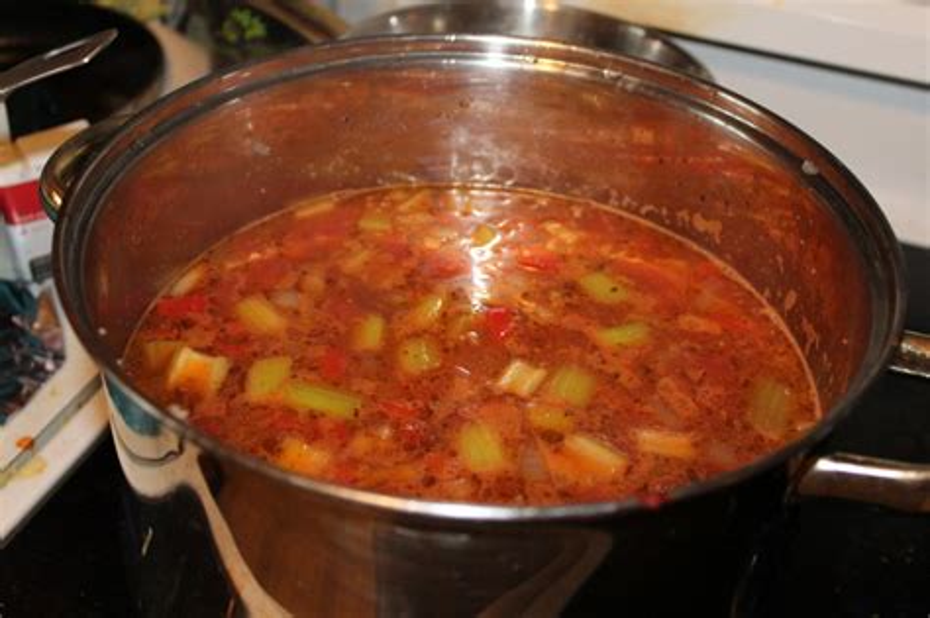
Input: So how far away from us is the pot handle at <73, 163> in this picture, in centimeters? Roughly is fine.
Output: 57 centimeters.
